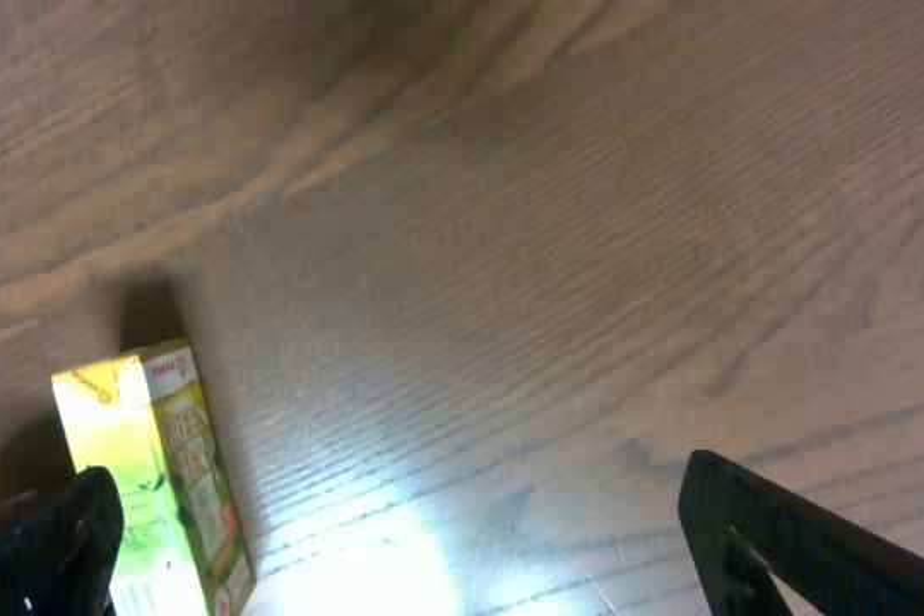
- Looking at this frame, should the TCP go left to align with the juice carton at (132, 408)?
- yes
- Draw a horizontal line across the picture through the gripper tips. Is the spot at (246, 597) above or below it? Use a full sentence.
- In the picture, the spot at (246, 597) is below the gripper tips.
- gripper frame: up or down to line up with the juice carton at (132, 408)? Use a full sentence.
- In gripper coordinates, pointing straight at the juice carton at (132, 408) requires the gripper to move down.
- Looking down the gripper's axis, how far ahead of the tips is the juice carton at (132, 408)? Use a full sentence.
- To be level with the juice carton at (132, 408), the gripper must still advance 11.2 centimeters.
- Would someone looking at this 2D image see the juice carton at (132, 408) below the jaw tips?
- No.
